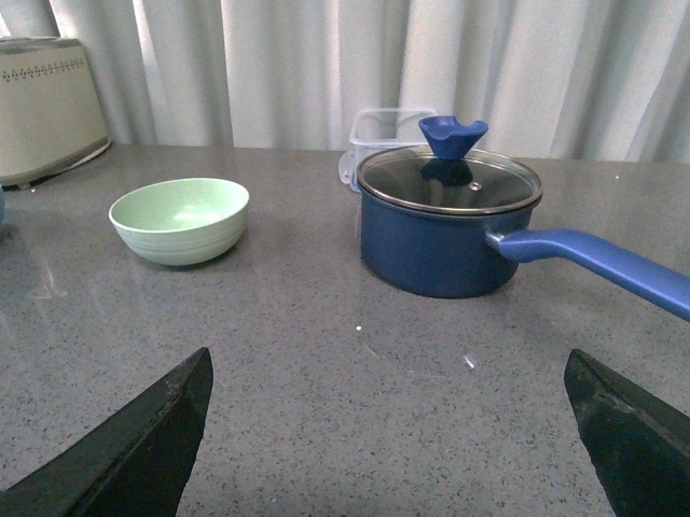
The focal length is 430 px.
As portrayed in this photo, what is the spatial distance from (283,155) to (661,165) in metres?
0.642

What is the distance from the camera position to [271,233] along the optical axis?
0.496 m

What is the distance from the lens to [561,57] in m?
0.670

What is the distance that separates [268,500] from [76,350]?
0.203 metres

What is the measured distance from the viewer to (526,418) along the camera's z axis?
27.5cm

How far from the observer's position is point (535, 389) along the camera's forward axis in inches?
11.66

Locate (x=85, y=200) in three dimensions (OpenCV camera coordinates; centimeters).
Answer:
(-35.2, -8.5, 57.7)

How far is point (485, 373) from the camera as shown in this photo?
12.15 inches

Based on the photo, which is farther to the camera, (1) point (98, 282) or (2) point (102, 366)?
(1) point (98, 282)

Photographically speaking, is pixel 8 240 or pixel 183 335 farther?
pixel 8 240

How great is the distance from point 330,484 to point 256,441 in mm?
54

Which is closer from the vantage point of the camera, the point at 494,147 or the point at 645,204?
the point at 645,204

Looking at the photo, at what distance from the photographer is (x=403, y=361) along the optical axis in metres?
0.319

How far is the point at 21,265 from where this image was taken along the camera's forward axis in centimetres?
43.6

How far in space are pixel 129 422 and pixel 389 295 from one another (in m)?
0.327

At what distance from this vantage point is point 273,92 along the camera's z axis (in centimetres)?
74.2

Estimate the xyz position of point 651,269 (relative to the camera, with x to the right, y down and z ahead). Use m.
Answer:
(0.180, 0.004, 0.250)
